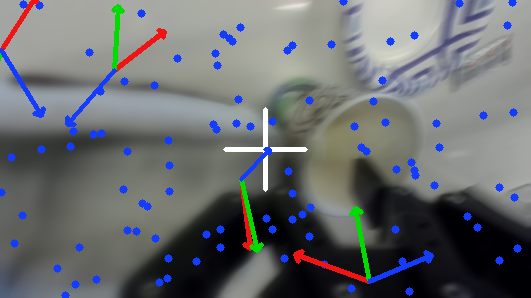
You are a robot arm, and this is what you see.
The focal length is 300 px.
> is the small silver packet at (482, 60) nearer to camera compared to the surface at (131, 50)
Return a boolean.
False
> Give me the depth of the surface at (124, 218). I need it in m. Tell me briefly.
Roughly 0.257 m from the viewpoint.
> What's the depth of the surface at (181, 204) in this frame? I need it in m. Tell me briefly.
It's roughly 0.275 m from the lens.
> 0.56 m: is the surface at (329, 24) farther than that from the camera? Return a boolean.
False
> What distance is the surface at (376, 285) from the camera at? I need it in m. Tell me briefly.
That's 0.082 m.
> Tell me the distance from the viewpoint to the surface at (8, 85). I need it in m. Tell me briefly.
Roughly 0.151 m.
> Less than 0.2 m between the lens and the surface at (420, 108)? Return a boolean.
False
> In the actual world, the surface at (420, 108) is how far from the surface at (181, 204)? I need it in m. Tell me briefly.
Just about 0.276 m.
